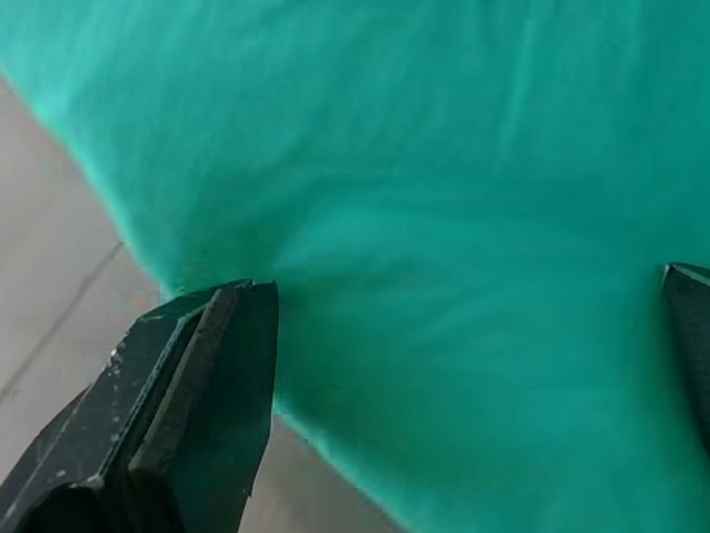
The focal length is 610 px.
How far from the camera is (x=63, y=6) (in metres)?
0.110

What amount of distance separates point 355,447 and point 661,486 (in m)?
0.045

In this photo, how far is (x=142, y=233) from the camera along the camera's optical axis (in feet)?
0.334

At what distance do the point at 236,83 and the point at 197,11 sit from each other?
0.014 meters

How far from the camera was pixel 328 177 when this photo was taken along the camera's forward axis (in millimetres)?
97

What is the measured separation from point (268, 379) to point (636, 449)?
5.5 centimetres

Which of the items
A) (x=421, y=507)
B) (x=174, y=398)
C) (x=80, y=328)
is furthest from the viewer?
(x=80, y=328)

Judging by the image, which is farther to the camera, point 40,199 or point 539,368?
point 40,199

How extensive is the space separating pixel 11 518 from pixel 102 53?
0.076 m

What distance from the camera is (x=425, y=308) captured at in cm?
9.6

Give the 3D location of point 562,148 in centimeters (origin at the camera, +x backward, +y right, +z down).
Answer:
(-9.3, 3.3, -1.9)

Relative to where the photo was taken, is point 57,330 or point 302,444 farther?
point 57,330

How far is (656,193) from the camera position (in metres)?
0.092

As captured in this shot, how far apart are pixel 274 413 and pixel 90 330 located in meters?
0.043

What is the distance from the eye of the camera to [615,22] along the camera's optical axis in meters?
0.090

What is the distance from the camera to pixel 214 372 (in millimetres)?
71

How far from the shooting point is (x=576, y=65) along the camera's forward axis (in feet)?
0.299

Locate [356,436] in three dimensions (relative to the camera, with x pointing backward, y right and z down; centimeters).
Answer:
(-9.4, 0.0, 2.6)

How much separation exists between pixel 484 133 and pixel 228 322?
0.160 feet

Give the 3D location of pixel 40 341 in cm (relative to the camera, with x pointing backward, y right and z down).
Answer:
(-12.2, -6.0, 1.4)

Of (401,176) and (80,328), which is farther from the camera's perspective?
(80,328)

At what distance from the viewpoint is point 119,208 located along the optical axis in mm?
104

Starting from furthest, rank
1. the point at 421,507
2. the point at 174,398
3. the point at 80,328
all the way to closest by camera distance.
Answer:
the point at 80,328 > the point at 421,507 > the point at 174,398
